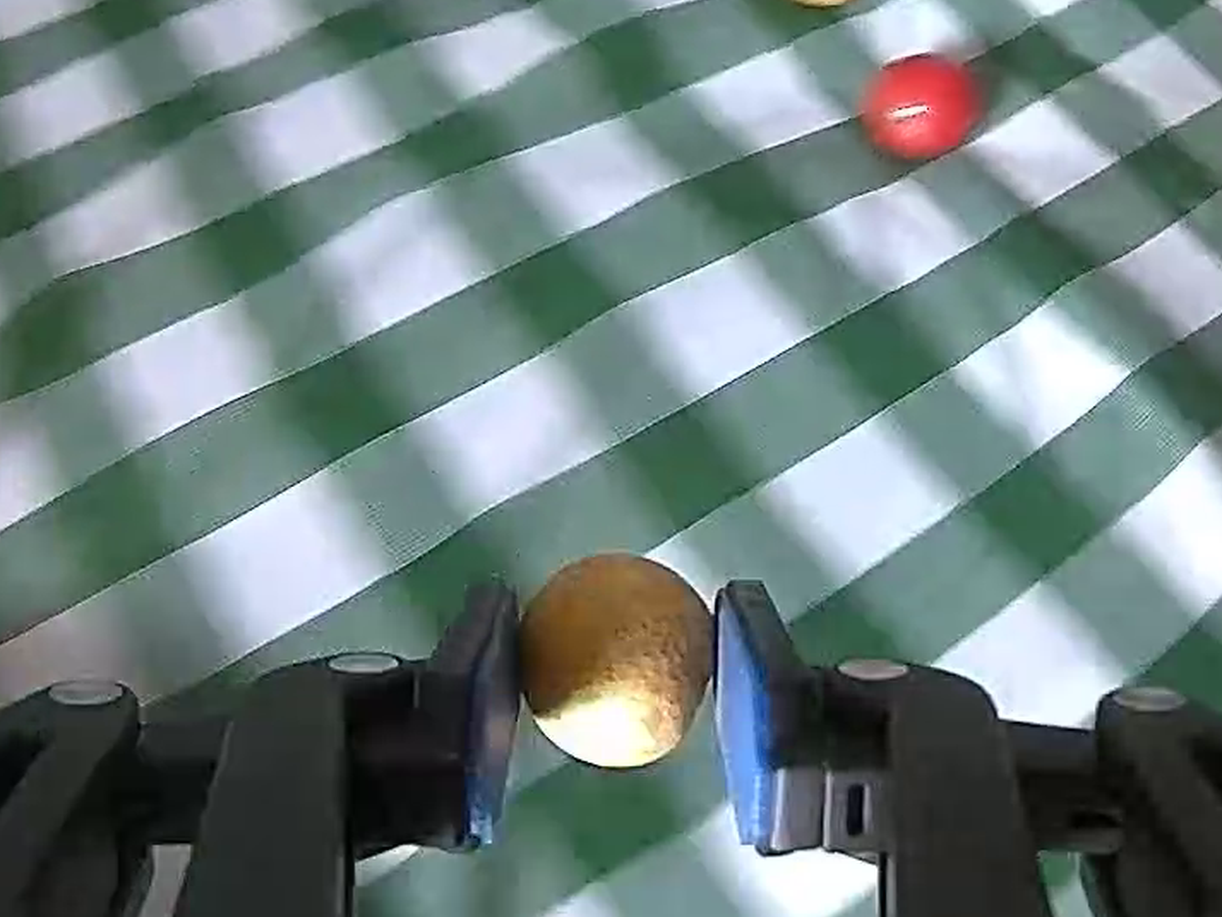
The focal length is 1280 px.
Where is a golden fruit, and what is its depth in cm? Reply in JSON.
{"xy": [614, 660], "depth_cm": 13.2}
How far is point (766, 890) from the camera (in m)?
0.221
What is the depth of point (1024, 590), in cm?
26.2
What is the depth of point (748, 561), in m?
0.267
